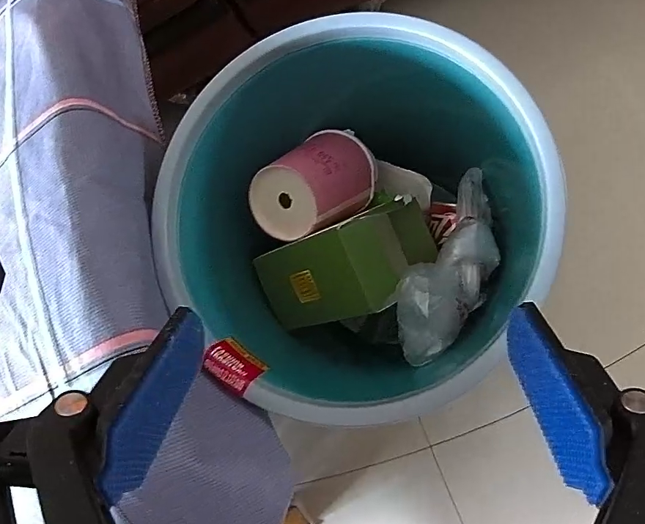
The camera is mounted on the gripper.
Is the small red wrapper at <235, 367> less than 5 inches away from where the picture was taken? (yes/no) no
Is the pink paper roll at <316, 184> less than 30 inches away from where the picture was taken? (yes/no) yes
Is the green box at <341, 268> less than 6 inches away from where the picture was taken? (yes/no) no
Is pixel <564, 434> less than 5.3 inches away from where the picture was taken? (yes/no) yes
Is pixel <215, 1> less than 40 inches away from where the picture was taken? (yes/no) yes
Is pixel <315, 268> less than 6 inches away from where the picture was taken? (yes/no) no
